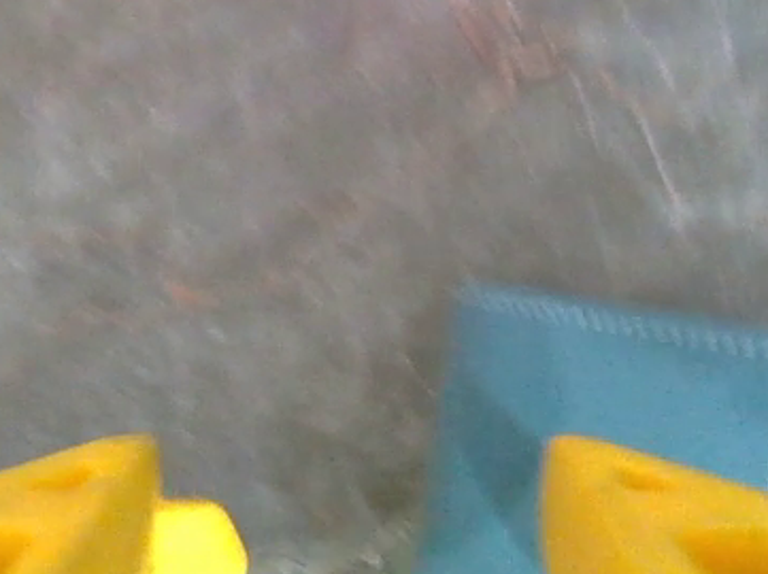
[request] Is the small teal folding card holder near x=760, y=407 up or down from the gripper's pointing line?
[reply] Down
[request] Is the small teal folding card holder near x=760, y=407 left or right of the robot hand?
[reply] Right
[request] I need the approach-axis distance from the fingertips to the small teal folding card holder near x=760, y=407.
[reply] 4.0 cm
